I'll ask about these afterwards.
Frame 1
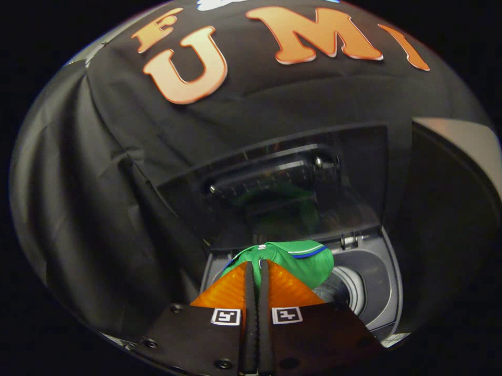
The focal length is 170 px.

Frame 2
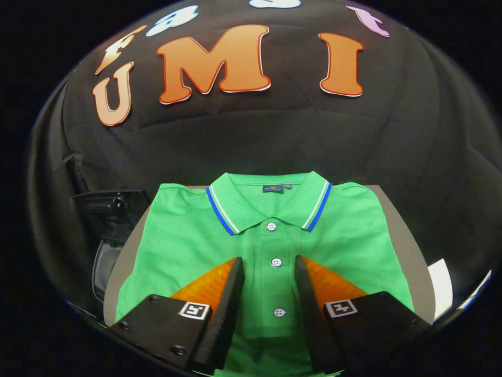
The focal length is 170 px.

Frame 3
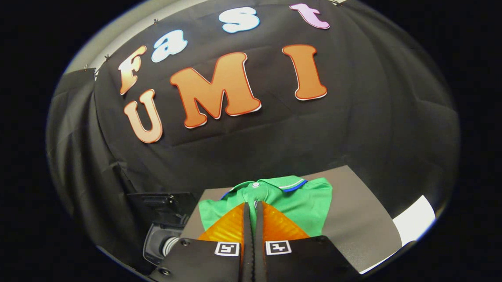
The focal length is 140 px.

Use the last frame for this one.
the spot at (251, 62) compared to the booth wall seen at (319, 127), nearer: the spot at (251, 62)
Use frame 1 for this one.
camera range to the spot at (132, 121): 50.2cm
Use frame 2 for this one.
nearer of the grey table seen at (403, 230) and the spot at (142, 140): the grey table seen at (403, 230)
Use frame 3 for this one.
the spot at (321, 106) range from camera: 55.0cm
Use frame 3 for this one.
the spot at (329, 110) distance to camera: 55.4cm
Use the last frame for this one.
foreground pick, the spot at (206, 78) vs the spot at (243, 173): the spot at (206, 78)
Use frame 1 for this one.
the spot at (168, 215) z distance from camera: 68.0cm
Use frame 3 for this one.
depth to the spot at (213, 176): 72.9cm
